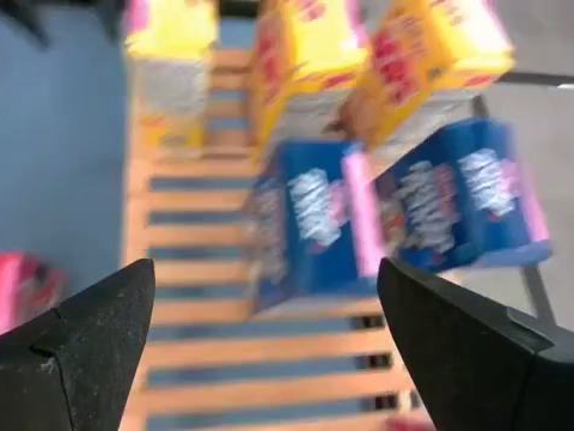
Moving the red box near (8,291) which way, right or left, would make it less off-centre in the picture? right
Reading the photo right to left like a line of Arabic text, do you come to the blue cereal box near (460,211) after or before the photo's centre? before
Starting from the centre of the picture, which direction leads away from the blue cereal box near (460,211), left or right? left
